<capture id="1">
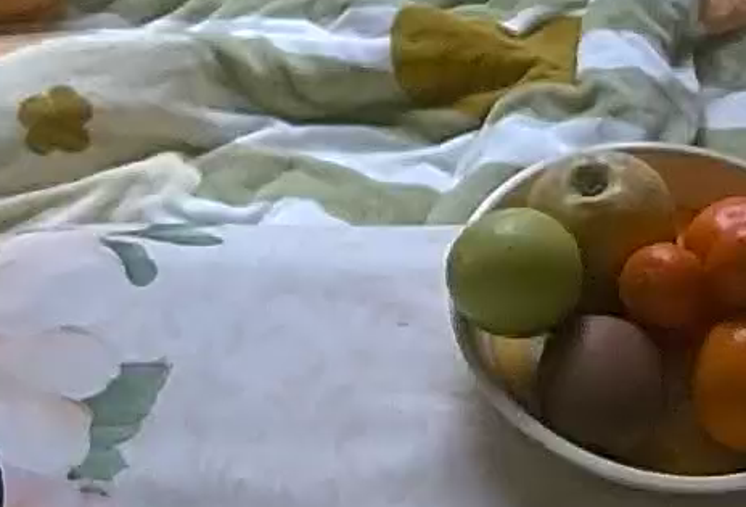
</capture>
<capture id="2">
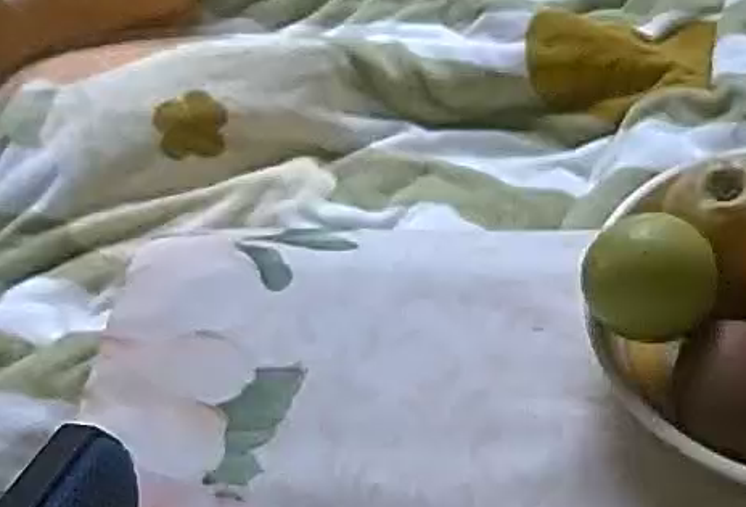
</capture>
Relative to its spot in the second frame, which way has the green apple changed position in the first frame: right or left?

left

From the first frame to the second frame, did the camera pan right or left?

left

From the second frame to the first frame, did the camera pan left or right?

right

